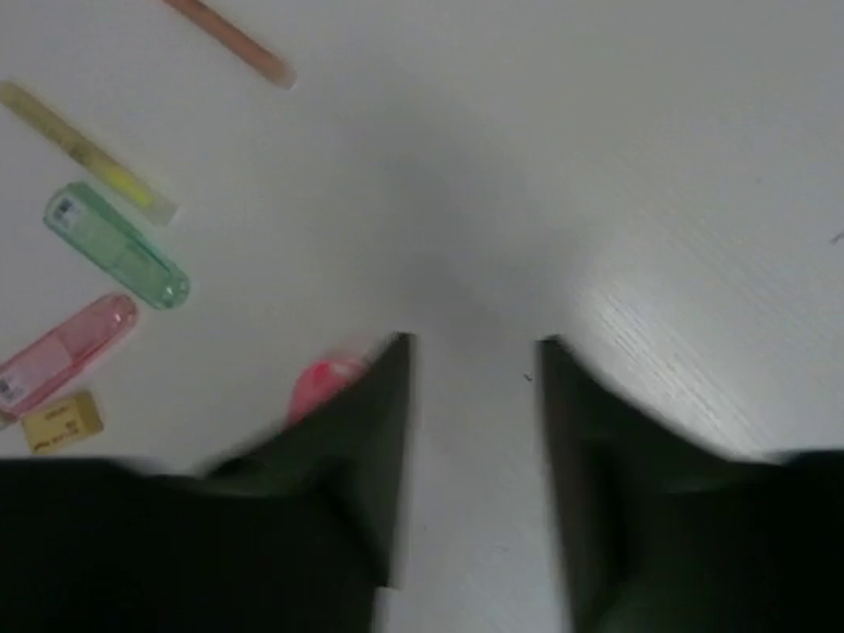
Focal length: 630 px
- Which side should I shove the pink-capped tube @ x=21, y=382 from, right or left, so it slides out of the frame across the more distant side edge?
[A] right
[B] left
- B
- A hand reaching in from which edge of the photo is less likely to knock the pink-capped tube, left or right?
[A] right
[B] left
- A
